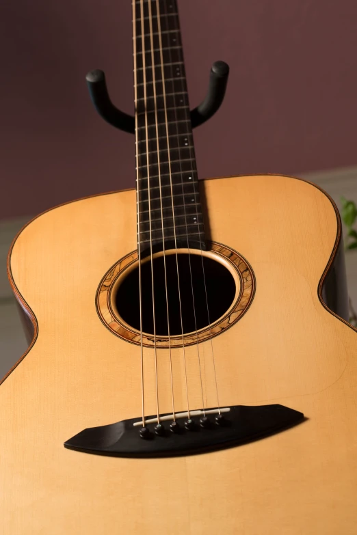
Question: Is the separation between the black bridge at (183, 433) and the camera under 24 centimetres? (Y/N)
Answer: N

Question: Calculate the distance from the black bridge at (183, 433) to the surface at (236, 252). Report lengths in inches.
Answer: 7.2 inches

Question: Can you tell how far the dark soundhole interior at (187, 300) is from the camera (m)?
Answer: 0.784 metres

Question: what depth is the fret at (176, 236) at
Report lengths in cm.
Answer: 75.0 centimetres

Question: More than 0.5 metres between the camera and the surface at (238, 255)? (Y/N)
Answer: Y

